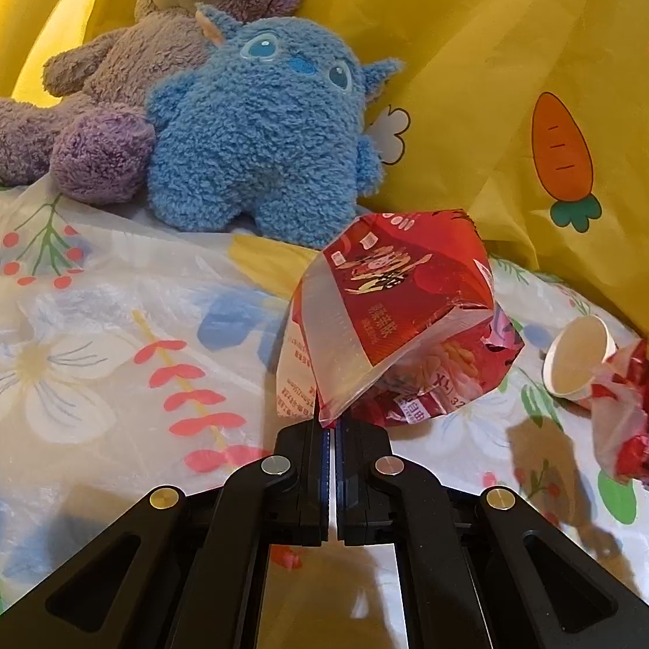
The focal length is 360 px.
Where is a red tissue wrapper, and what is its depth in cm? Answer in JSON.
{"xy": [396, 328], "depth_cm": 9.6}
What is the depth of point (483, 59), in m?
0.214
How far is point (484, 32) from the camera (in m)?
0.201
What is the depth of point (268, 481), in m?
0.072
